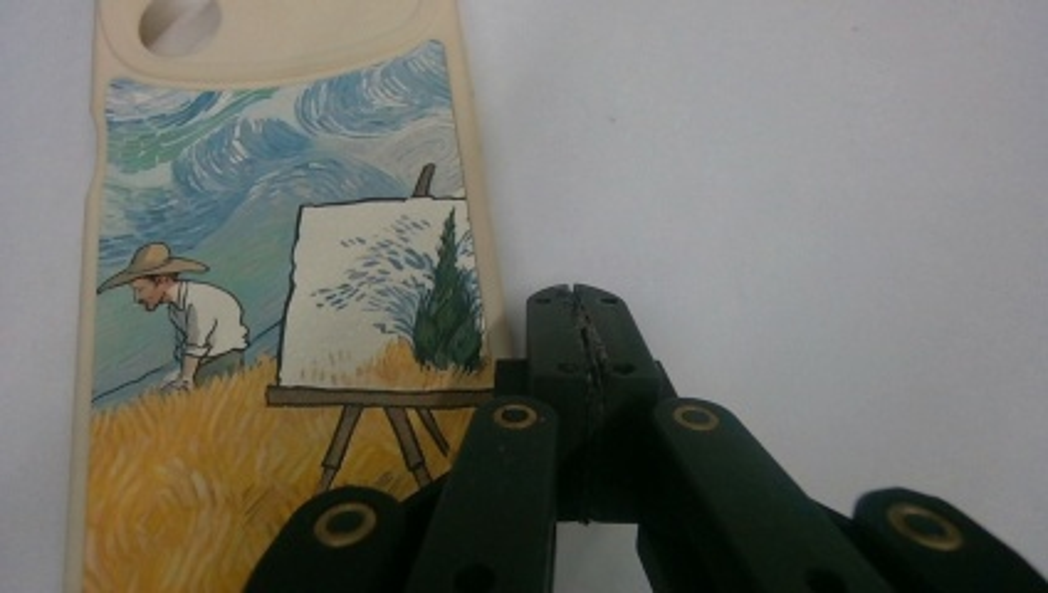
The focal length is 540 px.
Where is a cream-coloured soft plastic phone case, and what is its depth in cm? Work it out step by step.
Position in the image: (292, 327)
Edges: (85, 295), (500, 295)
Span in the image = 500 − 85 = 415 px
Physical span ≈ 8.7 cm
Distance from the camera = focal length × physical span / span in the image = 540 × 8.7 / 415 = 11.3 cm
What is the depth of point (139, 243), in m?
0.114
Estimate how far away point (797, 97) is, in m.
0.139
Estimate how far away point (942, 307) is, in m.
0.126
